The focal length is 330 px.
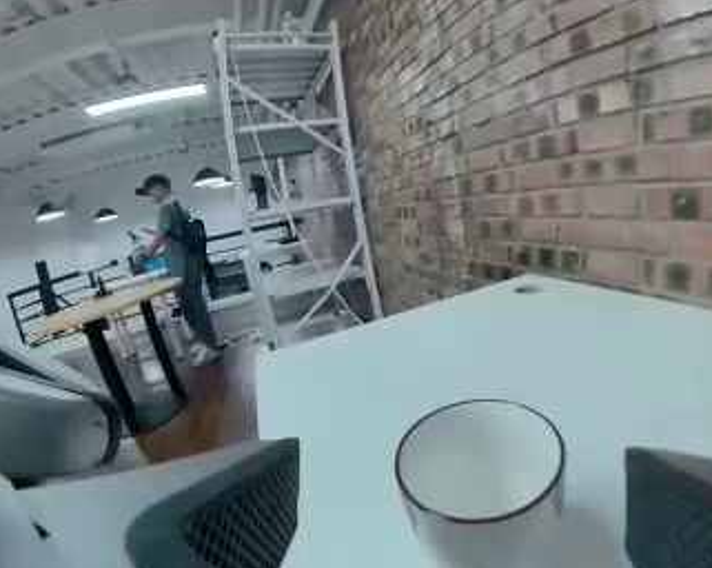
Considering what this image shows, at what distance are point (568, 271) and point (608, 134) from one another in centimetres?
28.9

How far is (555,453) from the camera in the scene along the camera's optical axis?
12.1 cm

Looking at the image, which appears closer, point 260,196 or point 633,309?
point 633,309

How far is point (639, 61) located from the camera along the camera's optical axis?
0.332 m

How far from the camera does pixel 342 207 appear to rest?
7.393 feet

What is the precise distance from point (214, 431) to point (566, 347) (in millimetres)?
1926

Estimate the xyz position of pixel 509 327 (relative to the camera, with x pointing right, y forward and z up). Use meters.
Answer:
(0.227, 0.460, -0.066)

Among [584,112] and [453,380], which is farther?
[584,112]

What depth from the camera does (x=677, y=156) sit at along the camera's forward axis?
0.320 meters

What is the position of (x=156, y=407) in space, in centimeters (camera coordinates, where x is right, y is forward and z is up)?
(-135.9, 213.3, -78.7)

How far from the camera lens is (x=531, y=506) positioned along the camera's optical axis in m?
0.095

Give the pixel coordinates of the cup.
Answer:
[482,495]

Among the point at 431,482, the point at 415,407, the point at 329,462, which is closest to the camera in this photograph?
the point at 431,482

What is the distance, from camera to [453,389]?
34.6cm

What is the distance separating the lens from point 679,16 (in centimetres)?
24.6

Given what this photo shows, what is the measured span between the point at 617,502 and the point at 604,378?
16.5 cm

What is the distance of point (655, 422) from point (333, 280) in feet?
5.444

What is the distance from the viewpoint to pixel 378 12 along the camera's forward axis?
1161 millimetres
